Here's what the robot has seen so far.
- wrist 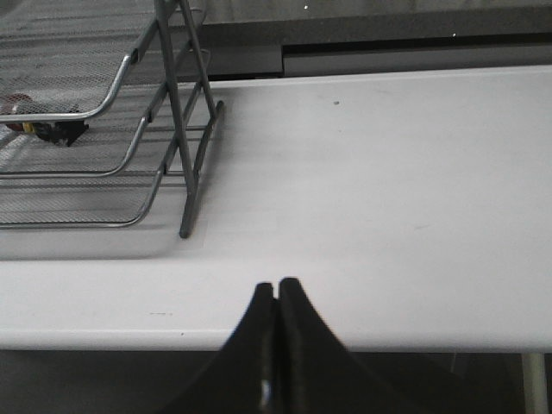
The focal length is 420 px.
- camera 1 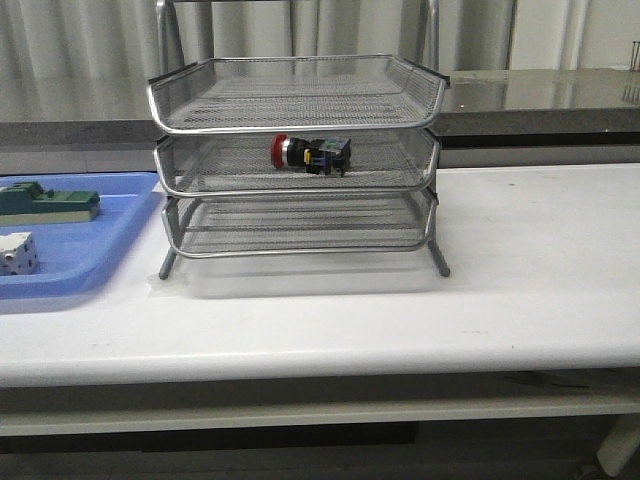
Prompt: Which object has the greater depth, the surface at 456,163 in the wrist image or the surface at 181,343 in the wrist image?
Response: The surface at 456,163 in the wrist image.

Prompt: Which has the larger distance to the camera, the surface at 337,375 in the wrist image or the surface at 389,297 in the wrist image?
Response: The surface at 389,297 in the wrist image.

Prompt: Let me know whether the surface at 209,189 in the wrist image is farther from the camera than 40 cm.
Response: Yep.

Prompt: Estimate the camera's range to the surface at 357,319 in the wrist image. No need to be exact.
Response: 36 cm.

